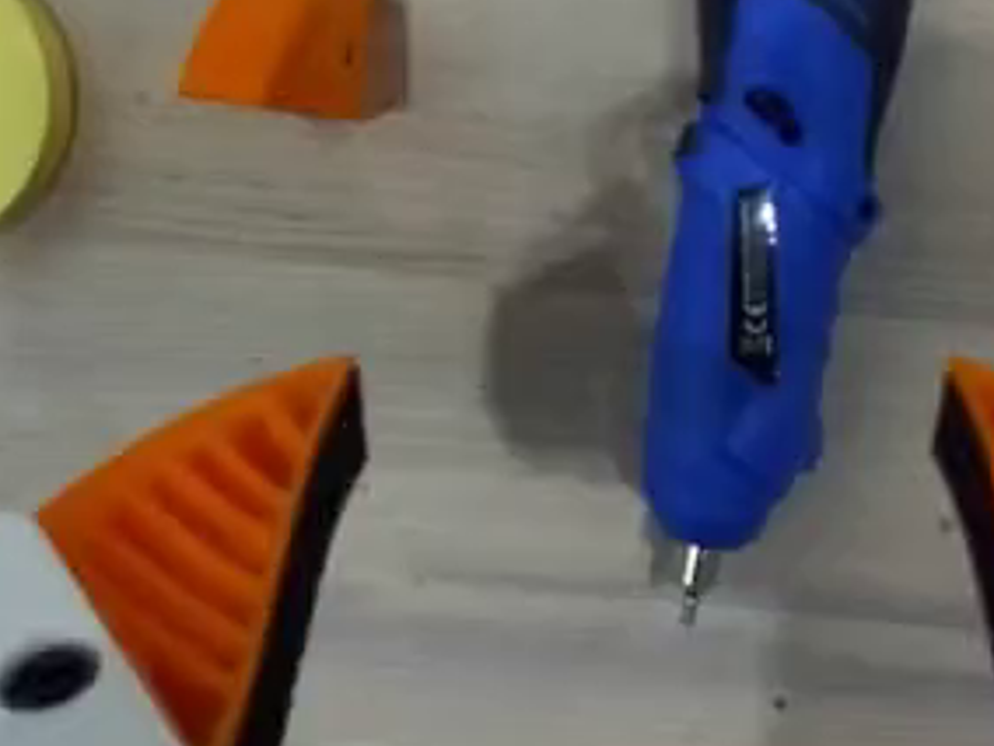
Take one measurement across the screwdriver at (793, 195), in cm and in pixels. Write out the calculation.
Actual size ≈ 5.4 cm
Edge pixels: (676, 179), (877, 208)
Apparent size = sqrt((877 - 676)^2 + (208 - 179)^2) = 203 px
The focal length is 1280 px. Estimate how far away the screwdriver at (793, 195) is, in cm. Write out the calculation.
Depth = focal length * actual size / apparent size = 1280 * 5.4 / 203 = 34.0 cm
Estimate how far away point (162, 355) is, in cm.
37.8
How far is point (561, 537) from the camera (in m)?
0.380
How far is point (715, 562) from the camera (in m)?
0.368
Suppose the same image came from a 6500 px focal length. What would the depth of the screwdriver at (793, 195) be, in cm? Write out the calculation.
Depth = focal length * actual size / apparent size = 6500 * 5.4 / 203 = 172.9 cm
